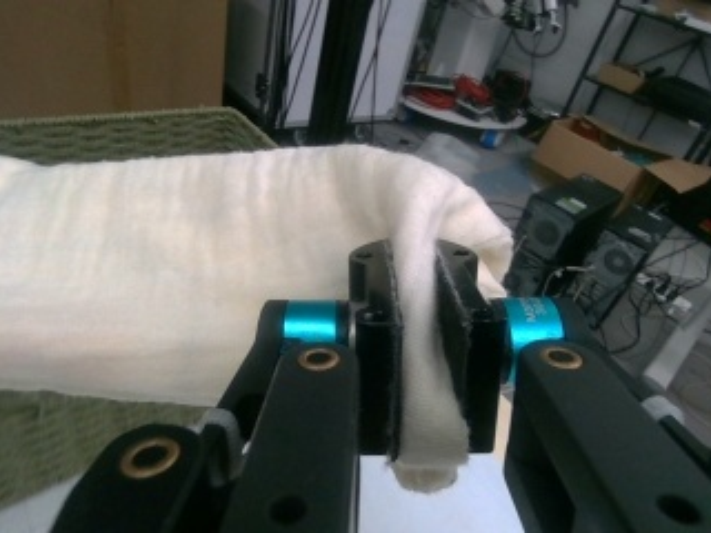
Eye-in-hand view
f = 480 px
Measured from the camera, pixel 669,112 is 99.1 inches away.
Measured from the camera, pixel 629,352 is 64.0 inches away.
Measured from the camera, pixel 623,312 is 70.7 inches away.
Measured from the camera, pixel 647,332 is 68.0 inches away.
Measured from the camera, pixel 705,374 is 63.0 inches away.
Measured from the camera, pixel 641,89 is 102.4 inches away.
